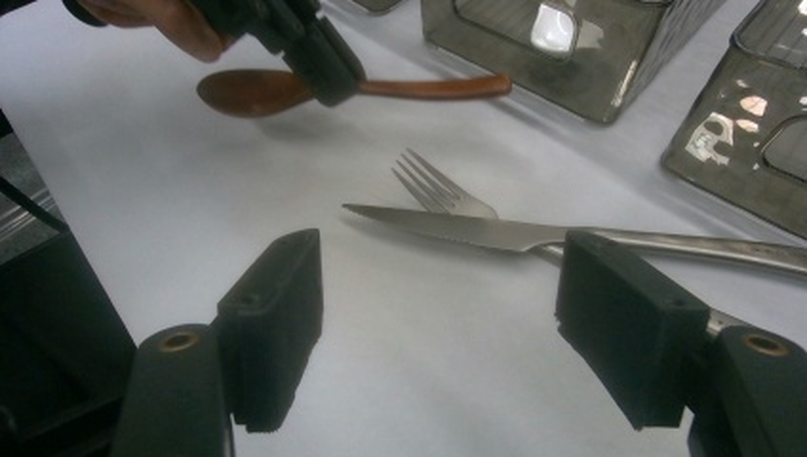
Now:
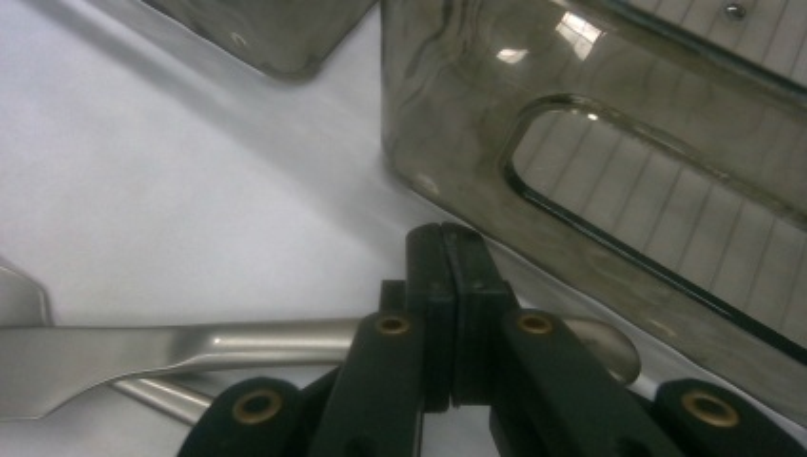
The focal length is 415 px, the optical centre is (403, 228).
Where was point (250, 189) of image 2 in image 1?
[586, 174]
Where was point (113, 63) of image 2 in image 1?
[504, 114]
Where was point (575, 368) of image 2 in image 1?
on the gripper
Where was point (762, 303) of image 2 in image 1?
out of view
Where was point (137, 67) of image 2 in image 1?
[517, 116]
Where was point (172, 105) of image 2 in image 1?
[538, 134]
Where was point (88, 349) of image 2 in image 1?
[531, 230]
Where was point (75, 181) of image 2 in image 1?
[497, 165]
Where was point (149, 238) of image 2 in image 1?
[538, 192]
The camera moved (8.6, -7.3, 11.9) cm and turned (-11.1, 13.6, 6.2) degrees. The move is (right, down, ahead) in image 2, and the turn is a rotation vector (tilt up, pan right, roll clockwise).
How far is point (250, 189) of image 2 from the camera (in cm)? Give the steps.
Match in image 1: (586, 174)
Lens distortion: small
Corrected for the turn = (586, 174) rotated by (11.1, -13.6, -6.2) degrees = (472, 82)
Parallax in x = 472 - 250 = 222 px
Pixels from centre = 472 - 403 = 69 px
Depth = (focal length * move right - pixels from centre * move ahead) / parallax = (415 * 8.6 - 69 * 11.9) / 222 = (3569 - 821.1) / 222 = 2747.9 / 222 = 12.4 cm
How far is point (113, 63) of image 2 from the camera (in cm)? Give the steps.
Match in image 1: (504, 114)
Lens distortion: small
Corrected for the turn = (504, 114) rotated by (11.1, -13.6, -6.2) degrees = (389, 20)
Parallax in x = 389 - 113 = 276 px
Pixels from centre = 389 - 403 = -14 px
Depth = (focal length * move right - pixels from centre * move ahead) / parallax = (415 * 8.6 - (-14) * 11.9) / 276 = (3569 - (-166.6)) / 276 = 3735.6 / 276 = 13.5 cm
